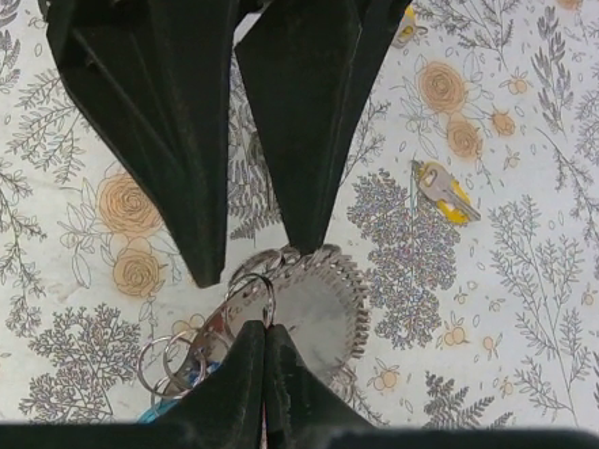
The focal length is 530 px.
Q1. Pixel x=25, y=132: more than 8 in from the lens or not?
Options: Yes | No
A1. Yes

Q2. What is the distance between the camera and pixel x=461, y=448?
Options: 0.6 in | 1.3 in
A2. 1.3 in

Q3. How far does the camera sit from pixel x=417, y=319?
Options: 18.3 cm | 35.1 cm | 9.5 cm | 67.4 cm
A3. 35.1 cm

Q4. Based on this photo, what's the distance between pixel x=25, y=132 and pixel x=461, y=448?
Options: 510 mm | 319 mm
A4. 319 mm

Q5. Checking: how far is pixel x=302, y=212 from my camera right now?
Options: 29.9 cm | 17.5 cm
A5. 17.5 cm

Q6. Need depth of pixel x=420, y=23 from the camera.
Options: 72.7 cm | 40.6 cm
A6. 40.6 cm

